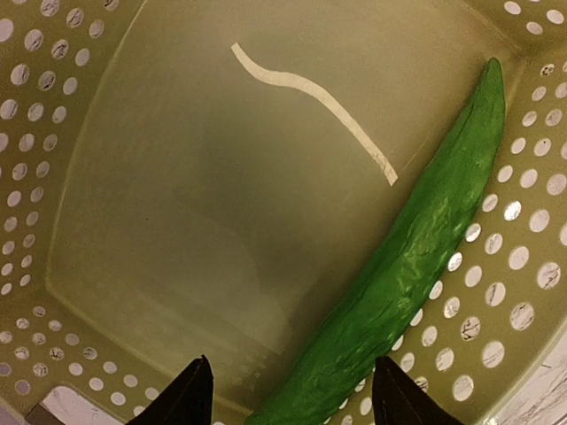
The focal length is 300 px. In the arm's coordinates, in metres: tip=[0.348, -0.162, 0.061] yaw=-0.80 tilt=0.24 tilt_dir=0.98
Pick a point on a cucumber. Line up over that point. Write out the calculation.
Cucumber: at (359, 332)
Going straight down, the gripper lands at: (296, 307)
Offset right in the image ≈ 0.028 m
Offset up in the image ≈ 0.000 m
Image right, in the arm's axes = (cos(yaw), sin(yaw)) = (cos(-0.80), sin(-0.80)) = (0.697, -0.717)
Image up, in the arm's axes = (-sin(yaw), cos(yaw)) = (0.717, 0.697)
Move = offset right × image right + offset up × image up = 0.028 × (0.697, -0.717) + 0.000 × (0.717, 0.697) = (0.020, -0.020) m
New position = tip + move = (0.348, -0.162) + (0.020, -0.020) = (0.368, -0.182) m
Length of the move = √(0.020² + (-0.020)²) = 0.028 m
Lined up to begin with (within 0.02 m)? 0.028 ≥ 0.02, so no
